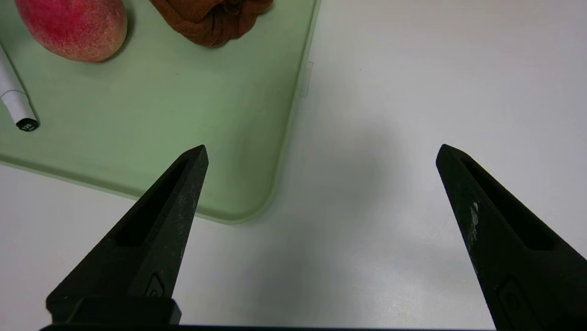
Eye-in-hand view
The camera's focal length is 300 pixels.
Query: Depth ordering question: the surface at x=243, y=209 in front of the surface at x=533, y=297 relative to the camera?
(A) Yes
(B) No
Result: B
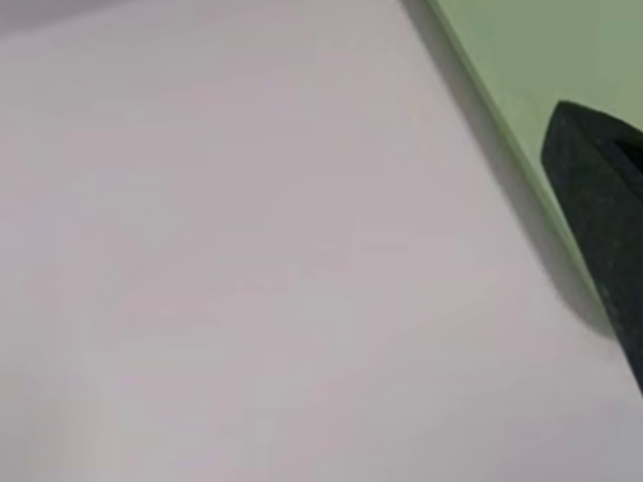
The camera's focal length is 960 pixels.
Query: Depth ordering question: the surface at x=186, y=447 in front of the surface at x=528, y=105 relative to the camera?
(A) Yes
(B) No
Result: A
